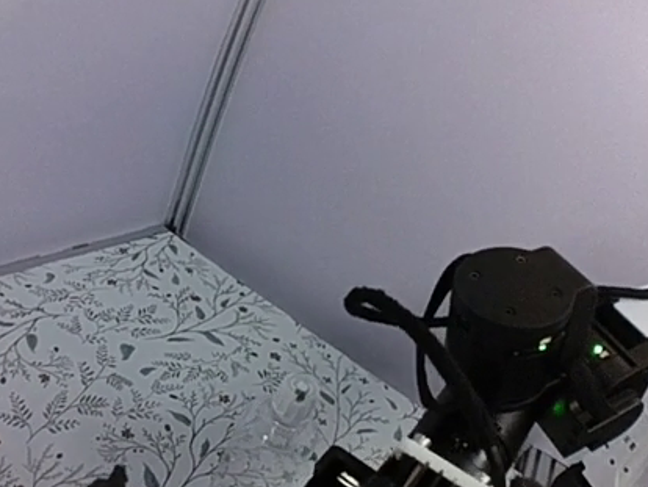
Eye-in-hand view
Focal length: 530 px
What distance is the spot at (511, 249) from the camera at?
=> Around 252 mm.
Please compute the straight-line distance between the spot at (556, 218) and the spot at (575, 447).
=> Around 474 mm.
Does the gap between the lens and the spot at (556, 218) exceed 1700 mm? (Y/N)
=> N.
